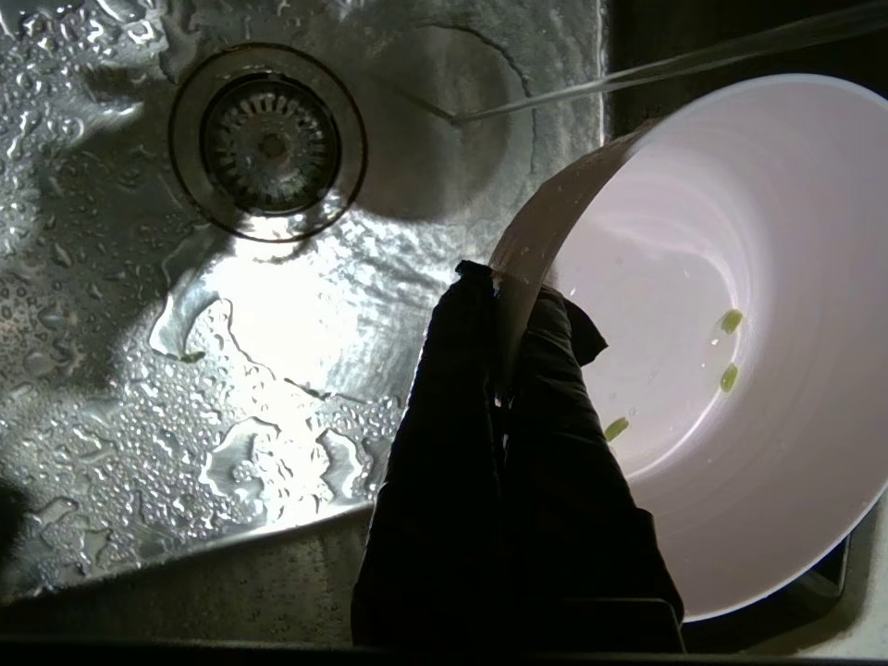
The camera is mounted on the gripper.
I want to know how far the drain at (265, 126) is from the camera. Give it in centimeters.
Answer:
~36.5 cm
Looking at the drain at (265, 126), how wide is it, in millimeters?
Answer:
~115 mm
